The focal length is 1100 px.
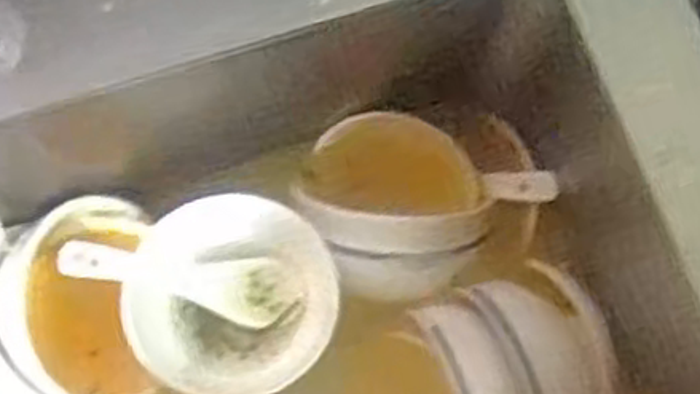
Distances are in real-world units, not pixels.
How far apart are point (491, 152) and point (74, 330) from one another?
0.812 ft

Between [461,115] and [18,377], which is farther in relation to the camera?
[461,115]

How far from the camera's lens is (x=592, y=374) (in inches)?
22.24

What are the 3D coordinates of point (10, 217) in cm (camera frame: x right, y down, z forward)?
(-18.2, 1.1, 59.2)

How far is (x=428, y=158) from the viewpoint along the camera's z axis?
61.2cm

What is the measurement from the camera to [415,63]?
60.1 cm

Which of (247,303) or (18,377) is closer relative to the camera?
(18,377)

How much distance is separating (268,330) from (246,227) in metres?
0.058

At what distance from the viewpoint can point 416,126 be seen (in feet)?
2.002

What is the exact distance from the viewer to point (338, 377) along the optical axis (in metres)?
0.583

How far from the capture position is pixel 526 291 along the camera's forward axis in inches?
23.01

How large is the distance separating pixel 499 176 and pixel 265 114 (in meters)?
0.134

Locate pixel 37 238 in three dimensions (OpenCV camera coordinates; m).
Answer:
(-0.159, 0.021, 0.562)

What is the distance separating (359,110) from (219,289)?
0.126m

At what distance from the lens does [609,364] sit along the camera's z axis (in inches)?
22.41

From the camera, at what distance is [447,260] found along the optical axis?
60.3 centimetres

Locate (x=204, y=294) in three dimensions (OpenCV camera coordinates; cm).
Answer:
(-8.0, 5.4, 60.6)

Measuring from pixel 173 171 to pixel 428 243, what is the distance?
14.7 centimetres

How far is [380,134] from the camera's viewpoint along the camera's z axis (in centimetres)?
61.2

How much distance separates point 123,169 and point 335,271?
0.427ft

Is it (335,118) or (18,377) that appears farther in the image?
(335,118)
